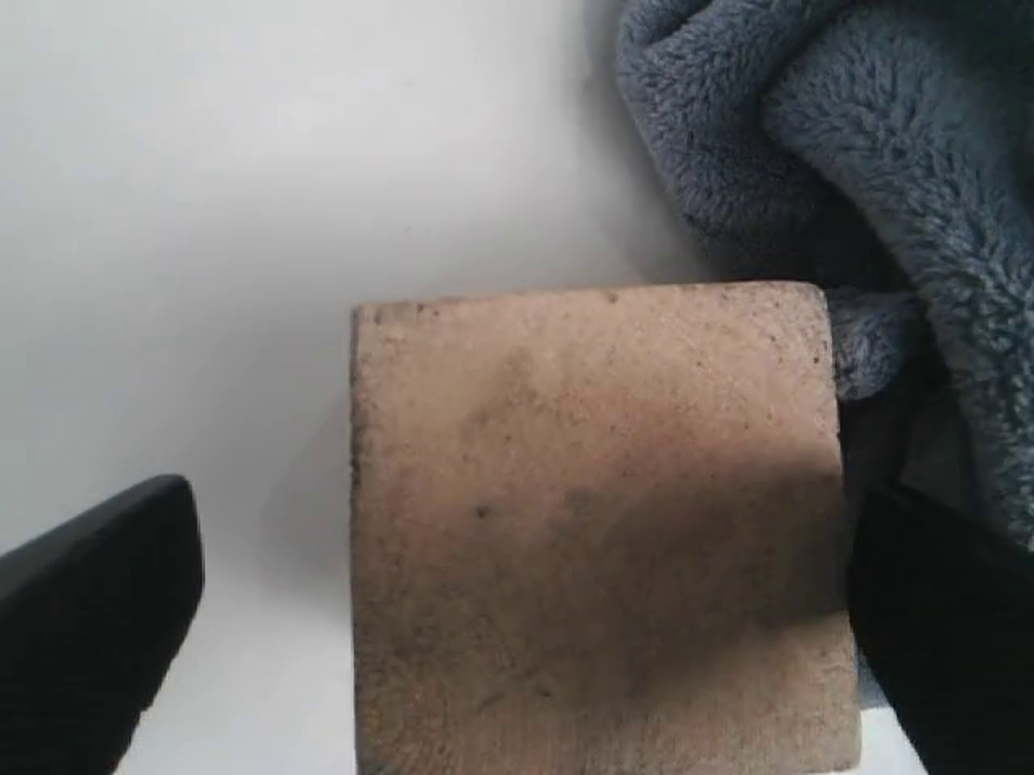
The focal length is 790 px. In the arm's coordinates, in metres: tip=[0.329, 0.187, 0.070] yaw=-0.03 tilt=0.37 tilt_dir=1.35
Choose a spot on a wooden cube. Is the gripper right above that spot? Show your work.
Wooden cube: at (600, 515)
Spot straight below the gripper: (525, 576)
Error right in the picture ≈ 0.012 m
Error up in the picture ≈ 0.009 m
Picture right, in the arm's axes = (cos(yaw), sin(yaw)) = (cos(-0.03), sin(-0.03)) = (1.000, -0.030)
Picture up, in the arm's axes = (-sin(yaw), cos(yaw)) = (0.030, 1.000)
Move = error right × picture right + error up × picture up = 0.012 × (1.000, -0.030) + 0.009 × (0.030, 1.000) = (0.012, 0.009) m
New position = tip + move = (0.329, 0.187) + (0.012, 0.009) = (0.341, 0.196) m
Length of the move = √(0.012² + 0.009²) = 0.015 m
Lined up (within 0.02 m)? 0.015 < 0.02, so yes
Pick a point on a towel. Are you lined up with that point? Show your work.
Towel: at (840, 147)
Spot straight below the gripper: (525, 576)
Error right in the picture ≈ 0.066 m
Error up in the picture ≈ 0.077 m
Picture right, in the arm's axes = (cos(yaw), sin(yaw)) = (cos(-0.03), sin(-0.03)) = (1.000, -0.030)
Picture up, in the arm's axes = (-sin(yaw), cos(yaw)) = (0.030, 1.000)
Move = error right × picture right + error up × picture up = 0.066 × (1.000, -0.030) + 0.077 × (0.030, 1.000) = (0.068, 0.075) m
New position = tip + move = (0.329, 0.187) + (0.068, 0.075) = (0.397, 0.262) m
Length of the move = √(0.068² + 0.075²) = 0.101 m
Lined up (within 0.02 m)? 0.101 ≥ 0.02, so no
